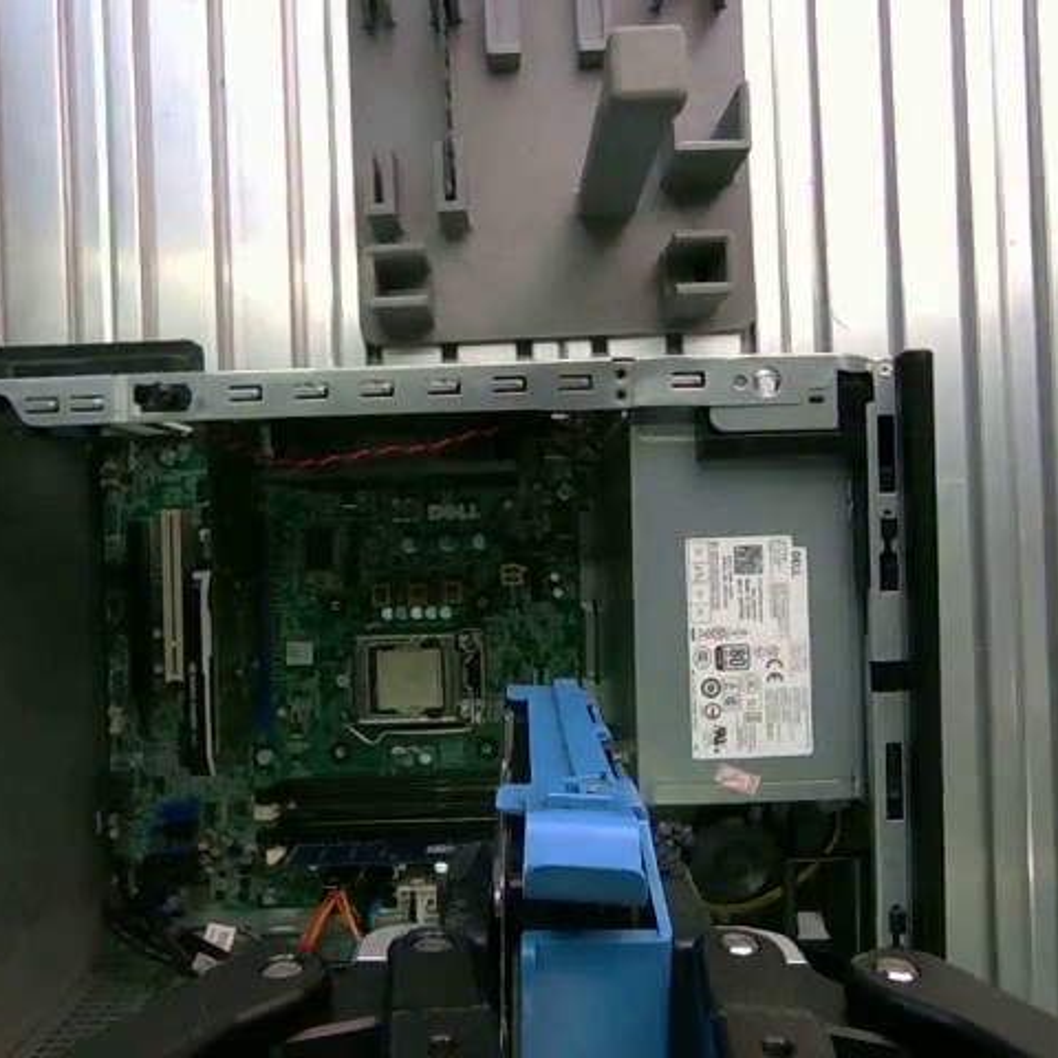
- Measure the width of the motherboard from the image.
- ~241 mm
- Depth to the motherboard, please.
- ~442 mm
